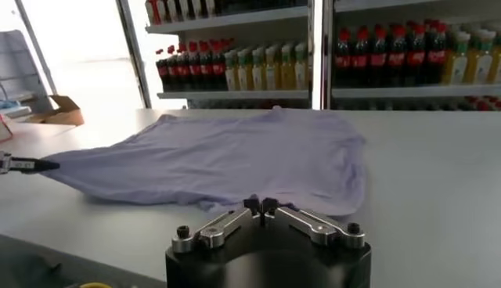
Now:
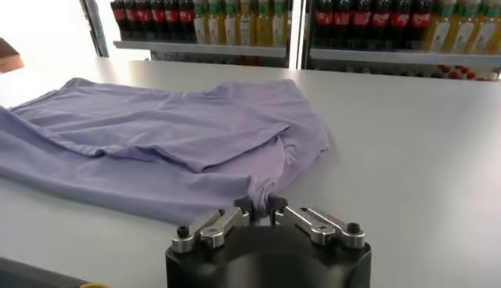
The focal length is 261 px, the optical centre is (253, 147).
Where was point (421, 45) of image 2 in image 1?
[441, 79]
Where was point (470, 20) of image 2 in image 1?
[487, 53]
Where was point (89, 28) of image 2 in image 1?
[138, 84]
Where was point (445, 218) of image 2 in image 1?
[448, 234]
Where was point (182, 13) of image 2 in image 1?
[215, 66]
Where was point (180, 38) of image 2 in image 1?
[213, 87]
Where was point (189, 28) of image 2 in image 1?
[221, 78]
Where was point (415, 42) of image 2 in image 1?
[434, 77]
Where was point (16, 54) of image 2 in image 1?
[78, 108]
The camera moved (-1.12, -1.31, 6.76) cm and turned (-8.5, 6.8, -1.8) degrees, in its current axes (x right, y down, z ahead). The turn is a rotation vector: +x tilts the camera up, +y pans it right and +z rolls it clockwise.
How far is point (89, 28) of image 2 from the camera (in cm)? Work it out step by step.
Match in image 1: (138, 84)
Lens distortion: small
Without the rotation = (138, 84) rotated by (8.5, -6.8, 1.8) degrees = (94, 31)
Shift in x = 94 - 89 = 5 px, too small to triangulate
Depth by eye ≈ 121.7 cm
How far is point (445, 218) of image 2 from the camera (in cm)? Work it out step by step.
Match in image 1: (448, 234)
Lens distortion: small
Without the rotation = (448, 234) rotated by (8.5, -6.8, 1.8) degrees = (396, 193)
Shift in x = 396 - 445 = -49 px
Pixels from centre = 396 - 253 = 143 px
Depth = (focal length × move right - pixels from centre × move ahead) / shift = (261 × (-1.12) - 143 × 6.76) / (-49) = (-292.32 - 966.68) / (-49) = -1259 / (-49) = 25.7 cm
